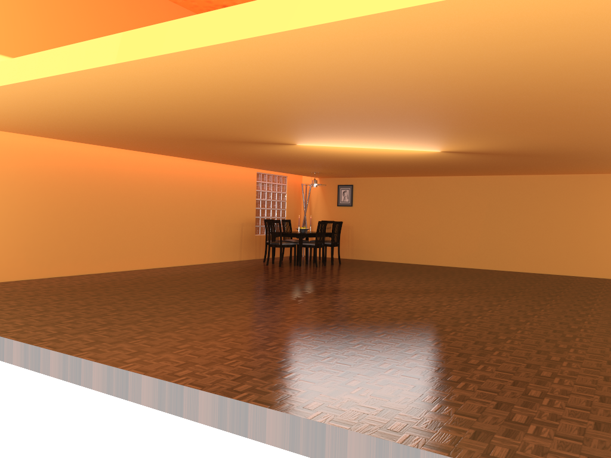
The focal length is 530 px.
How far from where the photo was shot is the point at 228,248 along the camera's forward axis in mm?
9711

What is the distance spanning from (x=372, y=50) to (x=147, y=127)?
3.25 m

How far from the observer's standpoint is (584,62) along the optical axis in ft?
8.86

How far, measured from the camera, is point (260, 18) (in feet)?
8.01

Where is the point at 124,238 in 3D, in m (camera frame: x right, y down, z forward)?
(-2.65, 0.14, 7.73)

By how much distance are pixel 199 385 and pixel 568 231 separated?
8.03 meters

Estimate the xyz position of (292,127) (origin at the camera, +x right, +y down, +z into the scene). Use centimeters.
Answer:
(-12, -95, 496)

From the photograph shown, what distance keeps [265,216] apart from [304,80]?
7508 millimetres

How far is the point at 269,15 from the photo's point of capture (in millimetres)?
2412

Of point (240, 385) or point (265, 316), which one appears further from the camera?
point (265, 316)

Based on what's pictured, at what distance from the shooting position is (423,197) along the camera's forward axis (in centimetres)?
1030

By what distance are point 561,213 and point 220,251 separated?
5.96 m

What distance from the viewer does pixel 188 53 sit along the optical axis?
274cm

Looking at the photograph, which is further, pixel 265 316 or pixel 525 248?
pixel 525 248

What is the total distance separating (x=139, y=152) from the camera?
7900 mm

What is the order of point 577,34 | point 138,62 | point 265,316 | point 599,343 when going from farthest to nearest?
point 265,316
point 599,343
point 138,62
point 577,34

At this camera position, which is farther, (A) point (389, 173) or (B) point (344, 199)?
(B) point (344, 199)

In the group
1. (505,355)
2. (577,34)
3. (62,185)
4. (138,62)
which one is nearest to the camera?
(577,34)

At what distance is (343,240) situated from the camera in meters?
11.2

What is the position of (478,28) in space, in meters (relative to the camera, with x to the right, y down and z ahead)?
(0.74, -0.86, 2.27)

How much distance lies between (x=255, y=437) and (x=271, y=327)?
171 cm

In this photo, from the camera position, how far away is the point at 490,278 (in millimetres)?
8140

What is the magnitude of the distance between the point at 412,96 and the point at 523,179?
6548 millimetres
